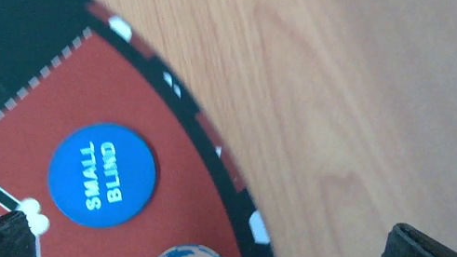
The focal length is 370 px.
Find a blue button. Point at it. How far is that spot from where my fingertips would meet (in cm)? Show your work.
Where the fingertips would meet: pixel (211, 233), depth ≈ 9.6 cm
Blue button: pixel (101, 169), depth ≈ 17.1 cm
Forward = object depth - fingertip depth = 17.1 - 9.6 = 7.5 cm
Right of the fingertips ≈ -5.0 cm
Down from the fingertips ≈ -0.5 cm
Distance = sqrt(forward^2 + right^2 + down^2) = sqrt(7.5^2 + (-5.0)^2 + (-0.5)^2) = 9.0 cm
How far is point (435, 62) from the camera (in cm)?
22.8
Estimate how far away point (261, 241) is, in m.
0.17
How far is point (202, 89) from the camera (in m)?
0.20
